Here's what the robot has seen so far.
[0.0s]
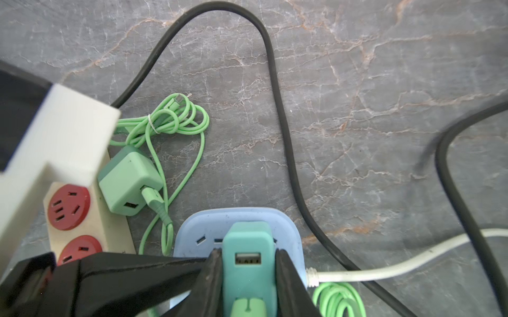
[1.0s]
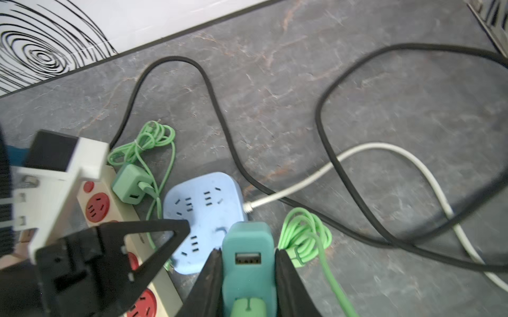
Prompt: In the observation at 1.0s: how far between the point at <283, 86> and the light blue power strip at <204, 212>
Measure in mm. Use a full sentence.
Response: The light blue power strip at <204, 212> lies at a distance from the point at <283, 86> of about 198 mm.

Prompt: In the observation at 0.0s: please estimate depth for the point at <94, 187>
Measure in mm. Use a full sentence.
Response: Along the camera's viewing axis, the point at <94, 187> is 156 mm out.

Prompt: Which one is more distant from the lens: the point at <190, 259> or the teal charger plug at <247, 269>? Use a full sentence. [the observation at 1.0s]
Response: Of the point at <190, 259> and the teal charger plug at <247, 269>, the more distant from the viewpoint is the point at <190, 259>.

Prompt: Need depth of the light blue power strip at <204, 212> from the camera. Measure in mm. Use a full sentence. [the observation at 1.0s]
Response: Measured from the camera, the light blue power strip at <204, 212> is 210 mm away.

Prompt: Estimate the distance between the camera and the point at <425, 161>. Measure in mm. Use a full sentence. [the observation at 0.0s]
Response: From the look of it, the point at <425, 161> is 162 mm from the camera.

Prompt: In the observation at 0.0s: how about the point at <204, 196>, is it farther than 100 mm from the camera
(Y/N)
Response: Y.

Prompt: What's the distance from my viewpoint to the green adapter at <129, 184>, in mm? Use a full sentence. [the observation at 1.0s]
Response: From where the picture was taken, the green adapter at <129, 184> is about 235 mm away.

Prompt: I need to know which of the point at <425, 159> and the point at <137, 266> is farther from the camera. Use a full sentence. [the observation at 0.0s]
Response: Of the point at <425, 159> and the point at <137, 266>, the one farther from the camera is the point at <425, 159>.

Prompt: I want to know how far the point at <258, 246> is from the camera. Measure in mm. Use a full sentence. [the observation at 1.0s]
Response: The distance between the lens and the point at <258, 246> is 81 mm.

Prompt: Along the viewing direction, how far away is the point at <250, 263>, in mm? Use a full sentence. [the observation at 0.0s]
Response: The z-distance from the camera to the point at <250, 263> is 84 mm.

